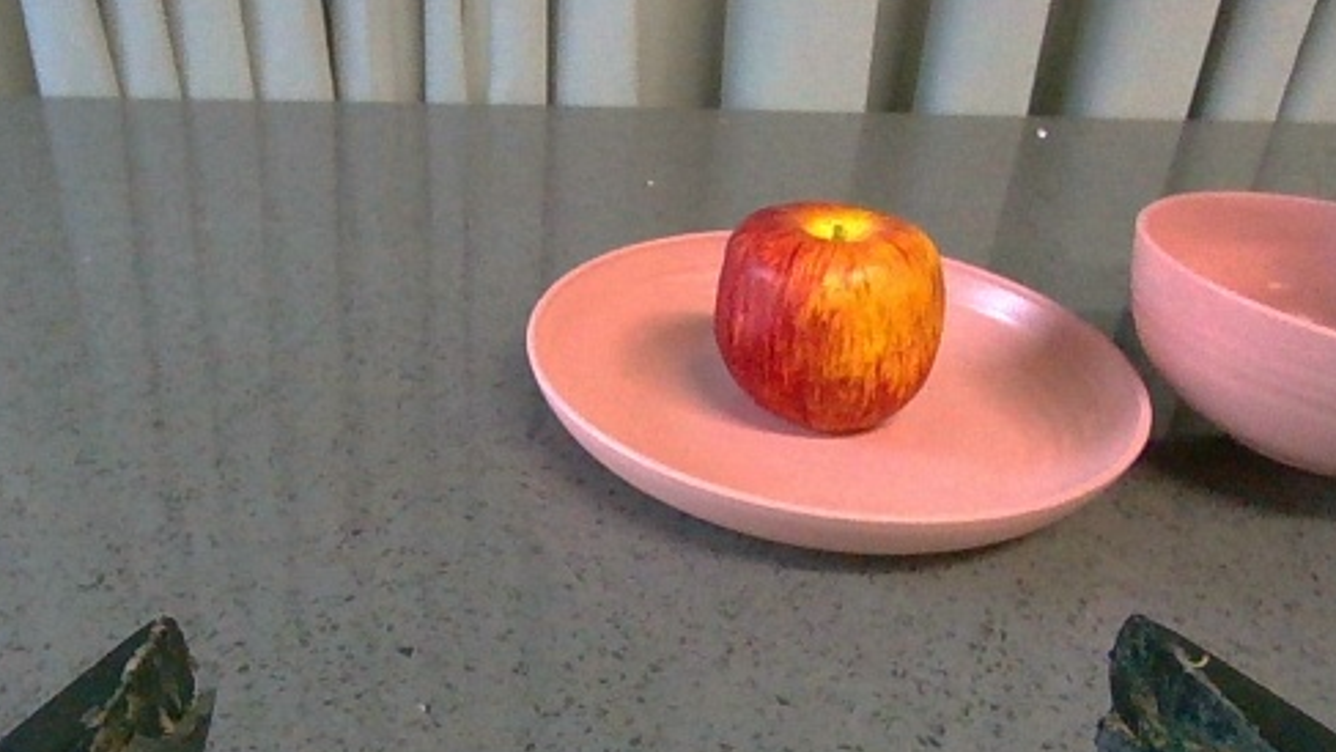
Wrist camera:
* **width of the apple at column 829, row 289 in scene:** 6.8 centimetres
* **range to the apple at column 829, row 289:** 31.6 centimetres
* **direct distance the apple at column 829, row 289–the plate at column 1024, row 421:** 9.0 centimetres
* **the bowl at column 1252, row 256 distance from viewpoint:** 38.8 centimetres
